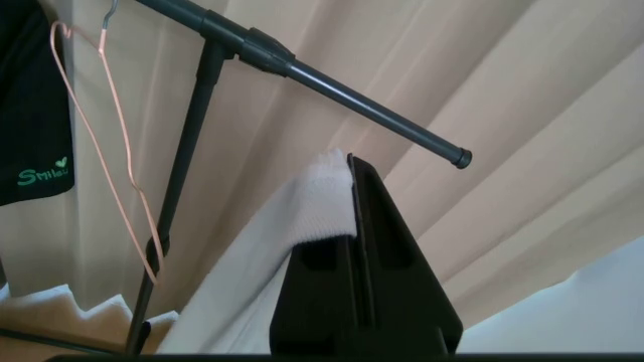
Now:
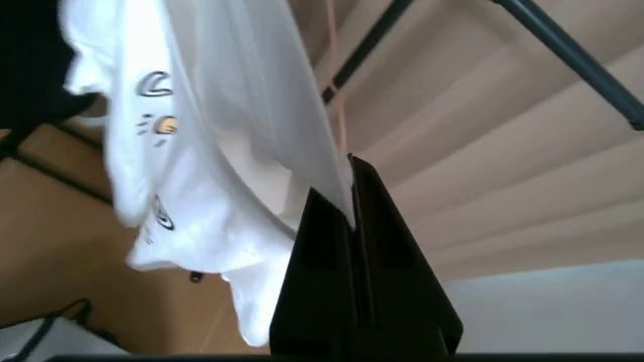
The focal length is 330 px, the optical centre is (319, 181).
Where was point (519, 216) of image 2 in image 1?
[440, 277]
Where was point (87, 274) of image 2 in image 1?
out of view
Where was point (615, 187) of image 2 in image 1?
[506, 228]
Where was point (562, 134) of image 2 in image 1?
[441, 189]
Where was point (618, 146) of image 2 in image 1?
[490, 190]
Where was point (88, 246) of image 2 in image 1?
out of view
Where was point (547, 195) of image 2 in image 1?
[455, 250]
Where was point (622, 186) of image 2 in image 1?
[510, 226]
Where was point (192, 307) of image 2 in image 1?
out of view
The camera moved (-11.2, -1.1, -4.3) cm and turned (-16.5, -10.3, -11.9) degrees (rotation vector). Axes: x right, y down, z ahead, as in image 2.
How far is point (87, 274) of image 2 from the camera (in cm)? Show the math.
In image 1: out of view, so can't triangulate
Estimated depth ≈ 106.2 cm
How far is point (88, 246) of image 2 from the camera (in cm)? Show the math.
In image 1: out of view, so can't triangulate
Estimated depth ≈ 108.8 cm
